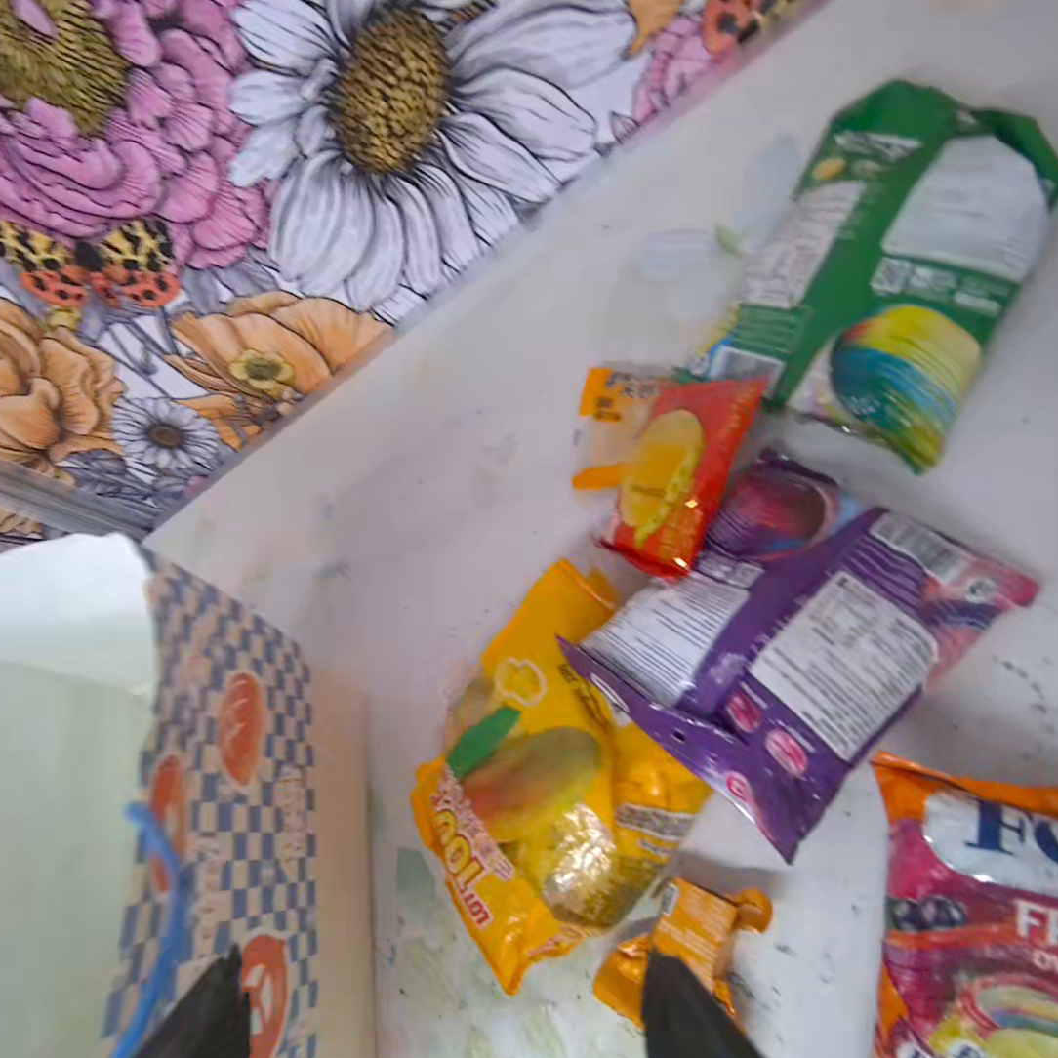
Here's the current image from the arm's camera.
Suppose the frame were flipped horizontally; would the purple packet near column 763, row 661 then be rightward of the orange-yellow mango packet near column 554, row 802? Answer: no
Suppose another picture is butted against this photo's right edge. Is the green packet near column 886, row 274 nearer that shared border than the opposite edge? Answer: yes
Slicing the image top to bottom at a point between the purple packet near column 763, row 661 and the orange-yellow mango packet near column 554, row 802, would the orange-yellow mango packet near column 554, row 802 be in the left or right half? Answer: left
